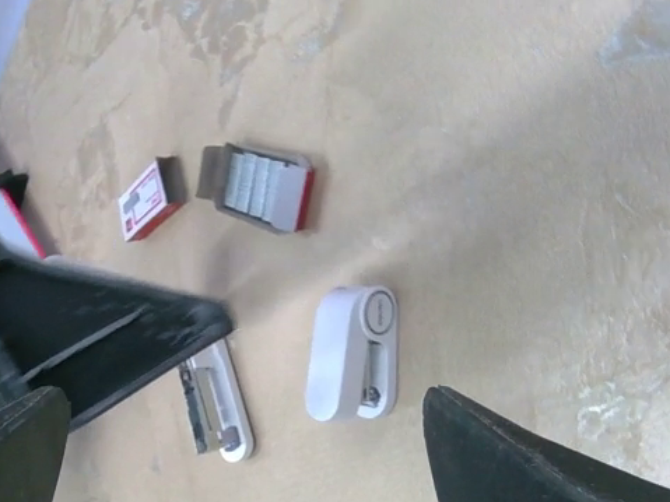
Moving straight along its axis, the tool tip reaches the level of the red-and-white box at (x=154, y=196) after 26.6 centimetres.
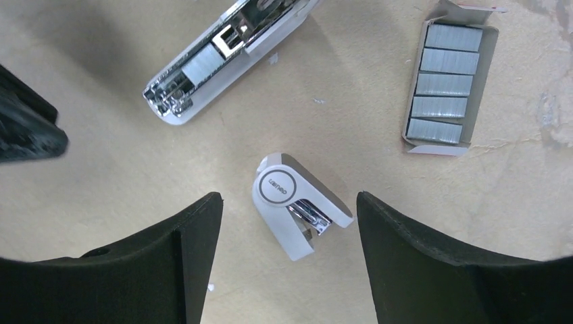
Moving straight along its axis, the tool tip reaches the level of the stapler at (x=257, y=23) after 5.5 centimetres.
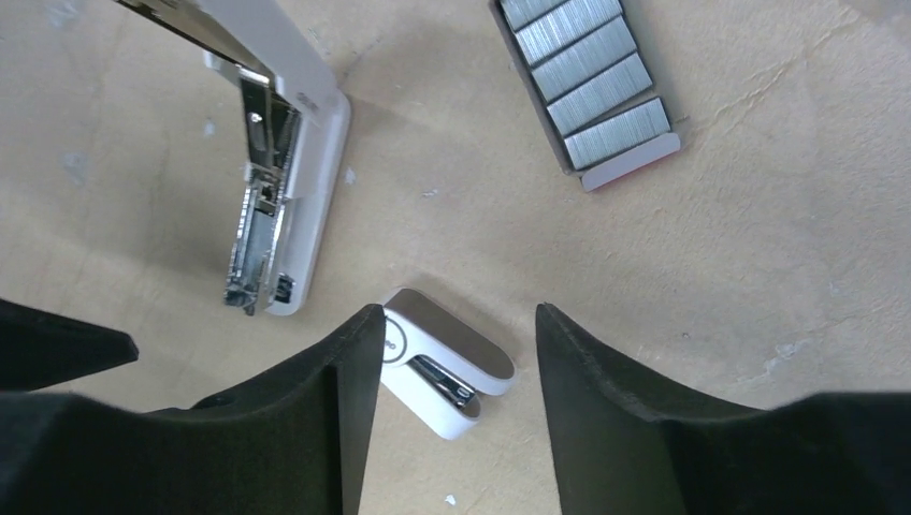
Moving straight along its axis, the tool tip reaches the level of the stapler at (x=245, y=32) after 4.0 centimetres.
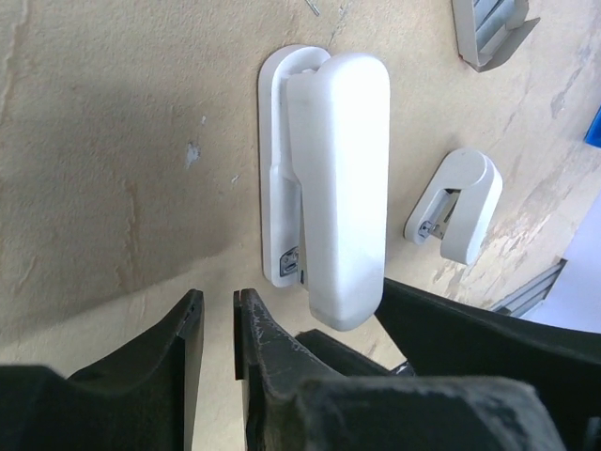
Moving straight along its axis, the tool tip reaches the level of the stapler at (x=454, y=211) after 9.0 centimetres.
